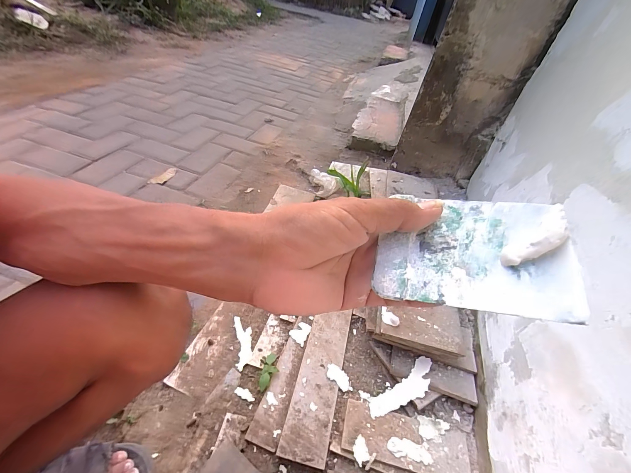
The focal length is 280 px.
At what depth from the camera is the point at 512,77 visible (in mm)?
752

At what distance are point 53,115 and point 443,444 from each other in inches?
66.70

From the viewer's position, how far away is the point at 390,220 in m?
0.171

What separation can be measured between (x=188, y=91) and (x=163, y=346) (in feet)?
5.590

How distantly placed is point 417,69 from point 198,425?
199.0 cm

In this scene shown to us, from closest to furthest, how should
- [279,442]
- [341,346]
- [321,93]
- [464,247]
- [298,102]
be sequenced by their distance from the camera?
[464,247], [279,442], [341,346], [298,102], [321,93]

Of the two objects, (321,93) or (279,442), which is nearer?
(279,442)

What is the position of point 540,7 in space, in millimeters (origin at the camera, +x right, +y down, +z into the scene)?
(523, -534, 659)

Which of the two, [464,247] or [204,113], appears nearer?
[464,247]

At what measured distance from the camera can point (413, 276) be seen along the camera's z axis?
168 millimetres

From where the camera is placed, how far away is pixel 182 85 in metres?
1.604

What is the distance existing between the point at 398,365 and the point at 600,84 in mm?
718

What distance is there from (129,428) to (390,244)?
0.547m

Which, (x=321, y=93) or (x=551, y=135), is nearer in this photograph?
(x=551, y=135)

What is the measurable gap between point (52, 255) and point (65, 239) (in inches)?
0.56

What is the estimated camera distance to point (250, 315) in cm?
62.4

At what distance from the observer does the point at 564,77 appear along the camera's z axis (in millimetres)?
619

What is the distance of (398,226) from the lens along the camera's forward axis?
17.6 centimetres

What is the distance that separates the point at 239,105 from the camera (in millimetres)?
1472

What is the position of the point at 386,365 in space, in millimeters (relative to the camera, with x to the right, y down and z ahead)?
(133, 240, 527)

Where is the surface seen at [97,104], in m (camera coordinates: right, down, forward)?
(-0.994, -0.603, 1.289)

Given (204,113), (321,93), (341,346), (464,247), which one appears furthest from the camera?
(321,93)

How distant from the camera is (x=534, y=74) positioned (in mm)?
707
